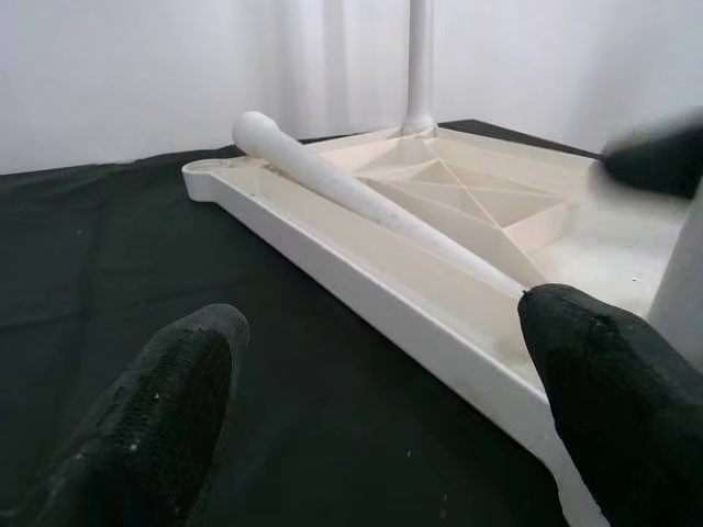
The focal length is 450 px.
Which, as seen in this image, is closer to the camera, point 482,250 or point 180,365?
point 180,365

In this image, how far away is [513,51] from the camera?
796 millimetres

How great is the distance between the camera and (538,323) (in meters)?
0.090

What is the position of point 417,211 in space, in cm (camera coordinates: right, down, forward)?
(4.6, -3.7, 32.6)

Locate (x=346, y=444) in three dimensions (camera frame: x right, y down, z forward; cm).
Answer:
(-0.3, 7.7, 19.0)

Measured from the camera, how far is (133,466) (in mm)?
57

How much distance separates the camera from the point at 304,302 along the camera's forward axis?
0.929 feet

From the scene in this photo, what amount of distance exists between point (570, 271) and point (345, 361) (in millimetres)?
176

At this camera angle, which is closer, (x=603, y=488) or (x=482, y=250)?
(x=603, y=488)

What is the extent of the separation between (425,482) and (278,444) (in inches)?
2.50

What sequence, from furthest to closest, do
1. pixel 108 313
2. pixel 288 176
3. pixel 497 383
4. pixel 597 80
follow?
pixel 597 80 > pixel 288 176 > pixel 108 313 > pixel 497 383

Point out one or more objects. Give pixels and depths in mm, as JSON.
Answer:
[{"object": "loose white tapered leg", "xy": [364, 197], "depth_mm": 295}]

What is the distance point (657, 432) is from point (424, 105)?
0.516 meters

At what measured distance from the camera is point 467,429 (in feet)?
0.633

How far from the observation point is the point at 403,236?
0.875 feet

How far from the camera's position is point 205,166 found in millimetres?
430

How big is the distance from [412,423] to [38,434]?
0.167m

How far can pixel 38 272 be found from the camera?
33.7cm
